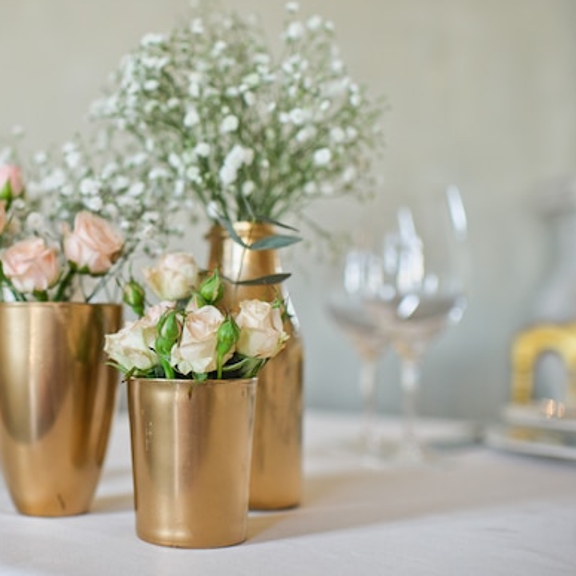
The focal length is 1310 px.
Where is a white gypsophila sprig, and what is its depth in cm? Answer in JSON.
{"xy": [244, 113], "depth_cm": 89.6}
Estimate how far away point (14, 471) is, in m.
0.833
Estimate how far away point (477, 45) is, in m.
1.912
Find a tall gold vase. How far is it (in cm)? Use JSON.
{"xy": [271, 377], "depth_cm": 83.8}
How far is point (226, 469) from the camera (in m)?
0.746
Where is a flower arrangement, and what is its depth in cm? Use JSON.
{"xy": [43, 221], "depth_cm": 90.5}
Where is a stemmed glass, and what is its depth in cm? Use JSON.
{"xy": [418, 290], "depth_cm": 108.4}
